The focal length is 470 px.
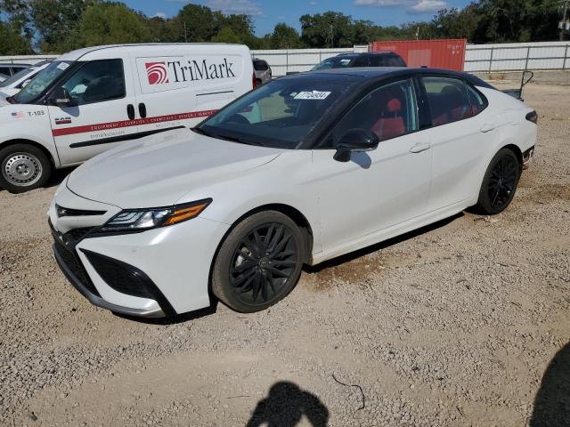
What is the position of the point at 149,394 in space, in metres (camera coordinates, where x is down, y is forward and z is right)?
(1.00, 2.62, -0.75)

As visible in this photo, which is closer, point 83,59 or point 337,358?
point 337,358

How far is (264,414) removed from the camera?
2455 millimetres

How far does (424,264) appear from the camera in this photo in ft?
13.3

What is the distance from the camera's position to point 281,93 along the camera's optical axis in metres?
4.14

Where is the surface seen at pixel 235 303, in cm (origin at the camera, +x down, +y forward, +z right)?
(60, 315, -33)

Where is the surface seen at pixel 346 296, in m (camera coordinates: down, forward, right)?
(0.62, 3.54, 0.46)

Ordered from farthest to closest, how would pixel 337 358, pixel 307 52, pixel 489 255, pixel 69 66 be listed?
pixel 307 52 → pixel 69 66 → pixel 489 255 → pixel 337 358

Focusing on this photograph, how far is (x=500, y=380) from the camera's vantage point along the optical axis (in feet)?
8.71

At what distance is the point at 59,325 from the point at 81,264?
0.66 metres

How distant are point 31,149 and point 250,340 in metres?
4.76

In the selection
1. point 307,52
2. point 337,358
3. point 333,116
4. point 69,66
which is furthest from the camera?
point 307,52

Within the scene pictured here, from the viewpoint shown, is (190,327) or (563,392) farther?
(190,327)

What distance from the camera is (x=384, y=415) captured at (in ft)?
7.99

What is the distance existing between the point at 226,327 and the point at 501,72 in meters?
33.5

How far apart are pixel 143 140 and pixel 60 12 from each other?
3358 inches

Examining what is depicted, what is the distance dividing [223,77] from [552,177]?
505 centimetres

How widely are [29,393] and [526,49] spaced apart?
3644 centimetres

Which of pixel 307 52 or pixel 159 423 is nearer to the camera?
pixel 159 423

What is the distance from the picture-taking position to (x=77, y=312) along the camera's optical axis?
3.42 metres

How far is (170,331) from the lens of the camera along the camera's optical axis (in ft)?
10.4

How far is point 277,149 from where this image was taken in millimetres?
3375

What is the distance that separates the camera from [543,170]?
266 inches
